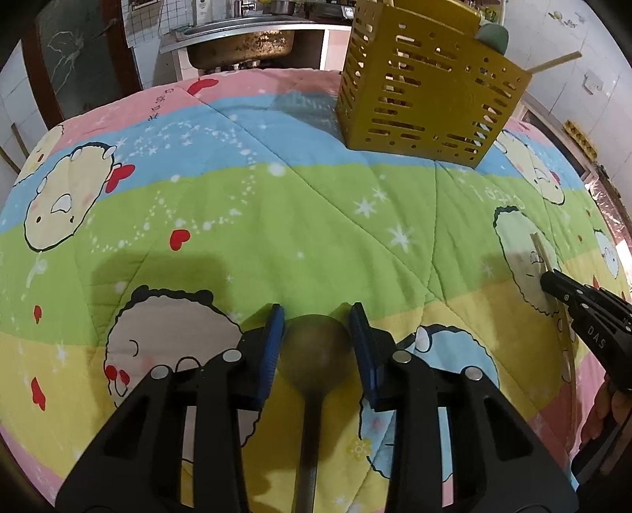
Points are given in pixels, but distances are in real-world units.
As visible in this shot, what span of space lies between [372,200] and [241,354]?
0.129 metres

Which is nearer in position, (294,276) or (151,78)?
(294,276)

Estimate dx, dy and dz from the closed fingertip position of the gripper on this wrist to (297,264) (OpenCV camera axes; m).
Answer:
(-0.010, -0.028, 0.003)

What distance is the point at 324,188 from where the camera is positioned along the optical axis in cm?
16.2

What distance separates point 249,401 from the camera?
62 millimetres

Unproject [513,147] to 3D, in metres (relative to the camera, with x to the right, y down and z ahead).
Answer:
(0.288, -0.151, 0.244)

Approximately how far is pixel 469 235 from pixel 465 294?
4.9cm

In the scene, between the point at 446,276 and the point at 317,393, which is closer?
the point at 317,393

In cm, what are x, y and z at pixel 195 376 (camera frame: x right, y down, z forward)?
(-4.1, 4.3, 6.8)

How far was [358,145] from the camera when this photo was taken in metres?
0.190

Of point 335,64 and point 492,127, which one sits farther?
point 335,64

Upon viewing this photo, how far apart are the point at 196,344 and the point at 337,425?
0.267 feet

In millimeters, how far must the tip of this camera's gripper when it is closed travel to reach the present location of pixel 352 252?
42

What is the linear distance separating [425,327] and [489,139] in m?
0.195

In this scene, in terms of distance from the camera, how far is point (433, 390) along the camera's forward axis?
2.25 inches

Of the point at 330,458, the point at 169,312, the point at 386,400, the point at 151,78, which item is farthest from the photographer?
the point at 151,78

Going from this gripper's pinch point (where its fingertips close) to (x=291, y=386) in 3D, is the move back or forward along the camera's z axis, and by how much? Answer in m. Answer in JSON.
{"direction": "back", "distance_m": 0.026}

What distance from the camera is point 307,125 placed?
19.6 centimetres

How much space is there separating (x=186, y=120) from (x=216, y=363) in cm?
22.2

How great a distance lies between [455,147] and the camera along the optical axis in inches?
7.49

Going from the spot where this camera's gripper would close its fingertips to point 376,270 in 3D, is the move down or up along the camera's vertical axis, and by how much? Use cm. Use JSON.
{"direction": "up", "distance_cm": 2.4}

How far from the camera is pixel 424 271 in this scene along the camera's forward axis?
139 millimetres

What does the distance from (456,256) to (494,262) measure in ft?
0.127

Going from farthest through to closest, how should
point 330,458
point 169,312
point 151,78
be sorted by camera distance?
point 151,78, point 169,312, point 330,458

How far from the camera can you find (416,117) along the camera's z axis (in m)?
0.164

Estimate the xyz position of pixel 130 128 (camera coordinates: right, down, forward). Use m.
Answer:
(-0.202, -0.134, 0.183)

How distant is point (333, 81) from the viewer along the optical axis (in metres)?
0.247
